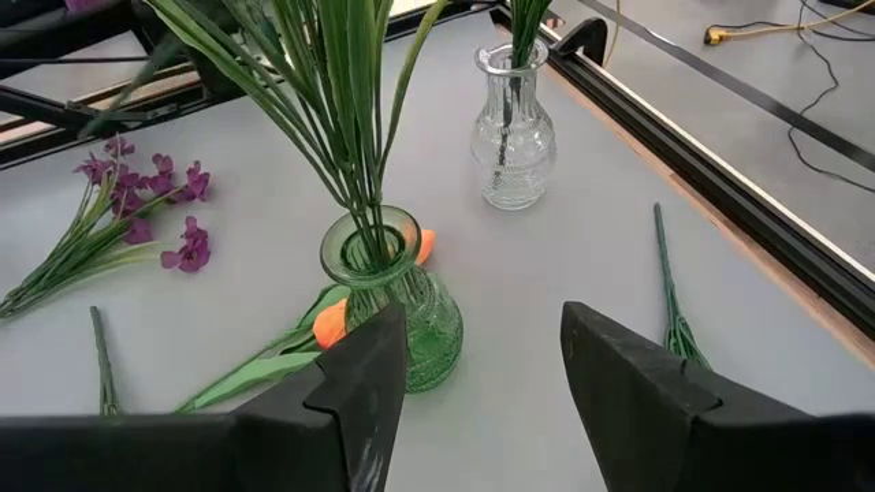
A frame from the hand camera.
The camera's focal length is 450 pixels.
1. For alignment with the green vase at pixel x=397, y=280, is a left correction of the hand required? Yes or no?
Yes
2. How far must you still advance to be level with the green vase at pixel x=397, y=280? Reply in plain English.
Along the tool axis, the green vase at pixel x=397, y=280 sits beyond the tool tip by 105 millimetres.
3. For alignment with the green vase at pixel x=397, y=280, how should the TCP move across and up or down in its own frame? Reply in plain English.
The sideways and vertical offset from the gripper's axis to the green vase at pixel x=397, y=280 is 35 millimetres left and 38 millimetres down.
